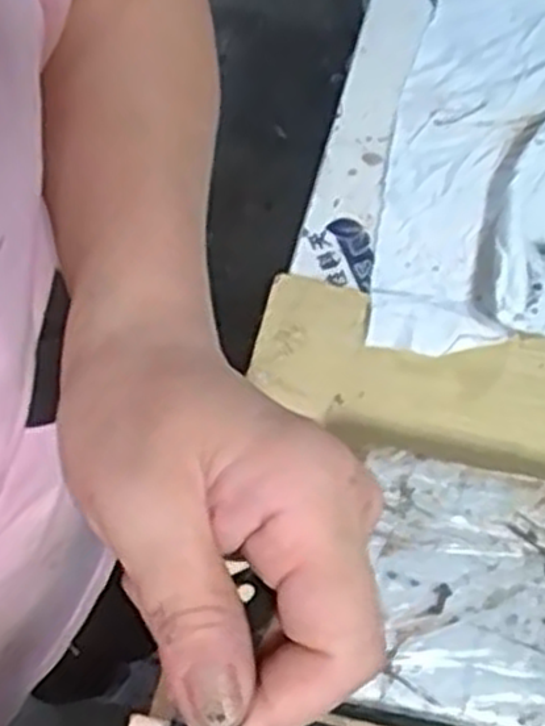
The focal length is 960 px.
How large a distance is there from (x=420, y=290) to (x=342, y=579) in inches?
12.29

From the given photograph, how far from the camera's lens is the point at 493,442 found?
1.490ft

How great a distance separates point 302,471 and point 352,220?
318 millimetres

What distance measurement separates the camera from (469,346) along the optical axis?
0.472m

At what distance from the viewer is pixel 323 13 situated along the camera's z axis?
190.1 centimetres

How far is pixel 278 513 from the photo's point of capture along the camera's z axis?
21.7cm

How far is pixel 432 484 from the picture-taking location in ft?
1.242

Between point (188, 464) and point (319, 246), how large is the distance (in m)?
0.311

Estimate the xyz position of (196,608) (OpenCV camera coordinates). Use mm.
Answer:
(-17, 56, 216)

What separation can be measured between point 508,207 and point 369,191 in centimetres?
8.0

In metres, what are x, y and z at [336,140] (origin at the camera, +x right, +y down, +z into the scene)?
(0.036, -0.124, 0.547)

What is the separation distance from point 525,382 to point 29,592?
0.821 feet

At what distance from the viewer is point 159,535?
0.217 metres

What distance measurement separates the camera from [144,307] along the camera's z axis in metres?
0.267

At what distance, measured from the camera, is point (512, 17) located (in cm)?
57.6

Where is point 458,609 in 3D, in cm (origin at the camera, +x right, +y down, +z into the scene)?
(7.1, 9.3, 35.5)

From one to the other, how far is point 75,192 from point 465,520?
7.46 inches

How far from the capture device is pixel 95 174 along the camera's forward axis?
0.309 meters
